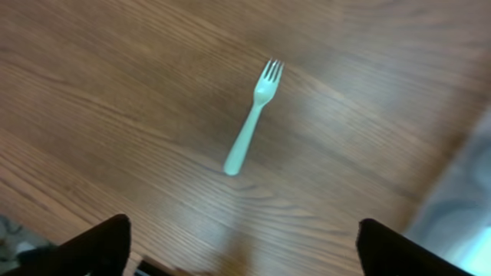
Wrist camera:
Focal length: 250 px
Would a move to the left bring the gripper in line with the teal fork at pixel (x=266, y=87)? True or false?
False.
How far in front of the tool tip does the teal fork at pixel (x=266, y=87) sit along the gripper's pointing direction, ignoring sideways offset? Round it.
24 cm.
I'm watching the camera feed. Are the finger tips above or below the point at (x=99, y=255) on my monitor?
Above.
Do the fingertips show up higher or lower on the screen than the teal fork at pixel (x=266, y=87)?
Lower.
